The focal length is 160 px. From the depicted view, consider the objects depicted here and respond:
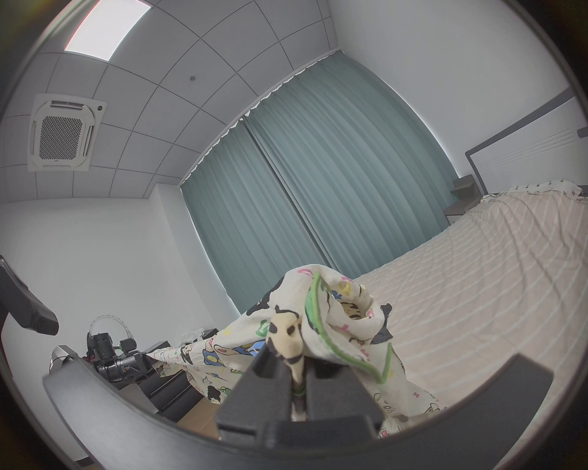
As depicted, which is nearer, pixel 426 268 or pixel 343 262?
pixel 426 268

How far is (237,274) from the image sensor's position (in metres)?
2.130

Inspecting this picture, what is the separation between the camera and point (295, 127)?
165.1 cm

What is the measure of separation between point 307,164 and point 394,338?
1686mm

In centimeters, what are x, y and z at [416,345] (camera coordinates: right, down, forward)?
(43.6, 38.9, 39.6)

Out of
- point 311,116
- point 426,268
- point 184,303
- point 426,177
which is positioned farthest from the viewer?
point 184,303

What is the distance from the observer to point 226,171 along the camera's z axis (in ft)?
6.644

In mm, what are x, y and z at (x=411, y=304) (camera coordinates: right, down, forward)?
(567, 332, 613)

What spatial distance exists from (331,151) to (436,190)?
120.0cm

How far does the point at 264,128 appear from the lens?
5.833 ft

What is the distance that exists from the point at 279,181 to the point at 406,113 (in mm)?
1673

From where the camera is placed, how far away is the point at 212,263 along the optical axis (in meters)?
2.268

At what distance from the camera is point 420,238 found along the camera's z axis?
1358mm

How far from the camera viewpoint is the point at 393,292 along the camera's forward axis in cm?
80.7

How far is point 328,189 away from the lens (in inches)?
63.56

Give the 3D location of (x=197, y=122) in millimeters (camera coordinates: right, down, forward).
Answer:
(-1234, -1450, 1579)

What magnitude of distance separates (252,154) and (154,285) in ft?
7.115

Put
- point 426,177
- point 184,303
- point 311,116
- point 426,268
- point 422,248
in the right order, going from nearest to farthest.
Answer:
1. point 426,268
2. point 422,248
3. point 426,177
4. point 311,116
5. point 184,303

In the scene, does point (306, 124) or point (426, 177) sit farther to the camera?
point (306, 124)

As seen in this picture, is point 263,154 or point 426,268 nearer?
point 426,268

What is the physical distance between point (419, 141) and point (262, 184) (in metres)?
1.857

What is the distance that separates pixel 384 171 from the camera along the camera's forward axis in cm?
140.8

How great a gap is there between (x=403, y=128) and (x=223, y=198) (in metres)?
2.384
